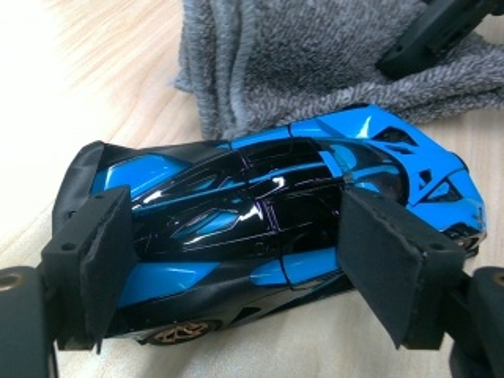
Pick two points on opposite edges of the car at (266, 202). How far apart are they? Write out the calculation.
Real size ~ 5.9 cm
Edges: (257, 134), (281, 309)
Size in pixels = sqrt((281 - 257)**2 + (309 - 134)**2) = 177 px
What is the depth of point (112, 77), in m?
0.204
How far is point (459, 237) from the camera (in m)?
0.094
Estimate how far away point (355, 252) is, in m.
0.084
